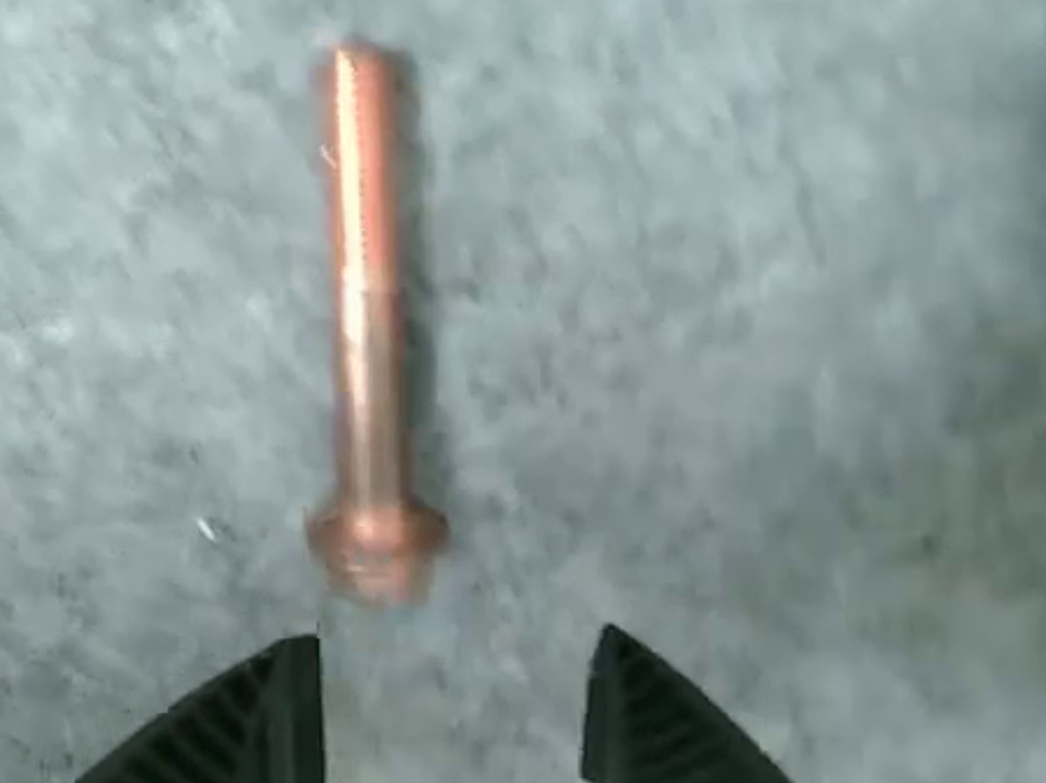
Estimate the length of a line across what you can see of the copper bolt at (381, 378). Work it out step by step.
Physical size ≈ 7.7 cm
Edge pixels: (374, 600), (393, 62)
Size in the image = √((393 - 374)² + (600 - 62)²) = 538 px
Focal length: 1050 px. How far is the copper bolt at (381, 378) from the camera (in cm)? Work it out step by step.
Distance = focal length · physical size / size in the image = 1050 · 7.7 / 538 = 15.0 cm
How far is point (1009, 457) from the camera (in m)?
0.155
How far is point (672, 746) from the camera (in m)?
0.108
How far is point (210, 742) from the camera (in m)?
0.109
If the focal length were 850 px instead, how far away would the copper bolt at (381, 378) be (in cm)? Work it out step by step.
Distance = focal length · physical size / size in the image = 850 · 7.7 / 538 = 12.2 cm
